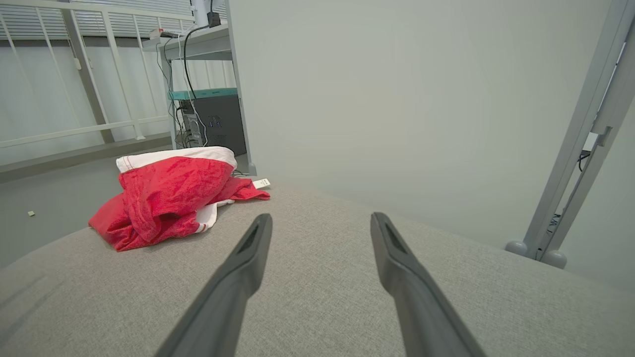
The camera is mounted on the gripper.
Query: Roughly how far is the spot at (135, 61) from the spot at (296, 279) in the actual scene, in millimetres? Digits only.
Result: 2500
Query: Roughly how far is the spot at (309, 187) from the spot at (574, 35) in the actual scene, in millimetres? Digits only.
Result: 731
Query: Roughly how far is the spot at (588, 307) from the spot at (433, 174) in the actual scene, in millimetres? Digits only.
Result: 413
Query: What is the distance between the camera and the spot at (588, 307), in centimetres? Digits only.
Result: 22.6
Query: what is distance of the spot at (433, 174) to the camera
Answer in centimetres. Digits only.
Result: 60.4
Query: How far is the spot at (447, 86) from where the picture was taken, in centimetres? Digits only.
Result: 52.3
